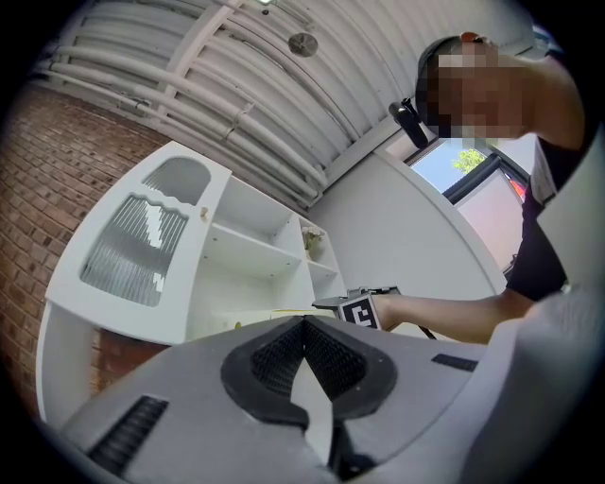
Q1. Which is closer to where the photo was taken from, the spot at column 225, row 150 or the spot at column 232, row 194?
A1. The spot at column 232, row 194.

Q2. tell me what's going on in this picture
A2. a fisheye view past a gripper shows a person in a cap reaching out an arm near a white cabinet, with a brick wall and a ribbed ceiling around them.

Q3. I'm trying to tell which is farther from the camera, the spot at column 219, row 193 or the spot at column 242, row 293.
A3. The spot at column 242, row 293.

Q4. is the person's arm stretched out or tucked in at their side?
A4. the arm is stretched out in front of them.

Q5. Give the depth of the shelf at column 250, row 250 relative to the camera. Use mm.
A5. 525 mm.

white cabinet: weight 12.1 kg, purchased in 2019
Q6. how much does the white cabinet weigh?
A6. 12.1 kg

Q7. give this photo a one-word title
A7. reaching

Q8. What's the camera's distance to the spot at column 421, row 257? Use mm.
A8. 811 mm.

